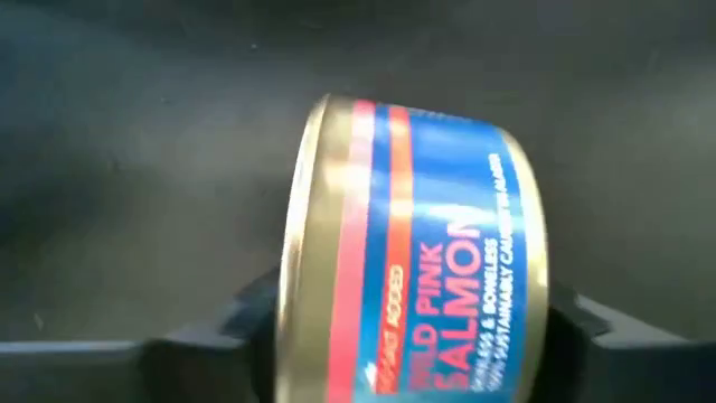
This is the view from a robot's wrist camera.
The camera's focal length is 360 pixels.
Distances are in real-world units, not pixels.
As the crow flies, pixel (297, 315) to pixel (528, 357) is 1.7 in.
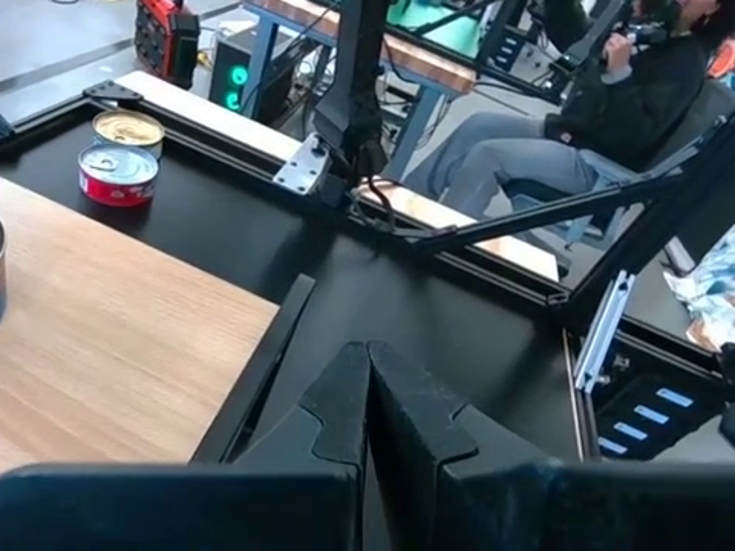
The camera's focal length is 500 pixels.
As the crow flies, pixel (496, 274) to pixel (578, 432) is 9.2 in.
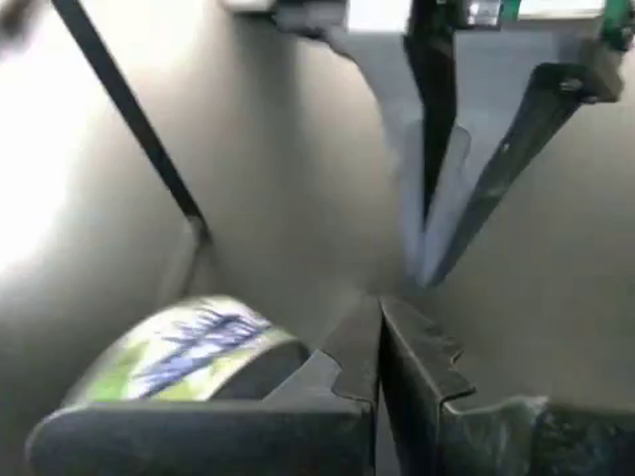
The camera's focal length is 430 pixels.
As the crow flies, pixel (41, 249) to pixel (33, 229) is 0.7 in.
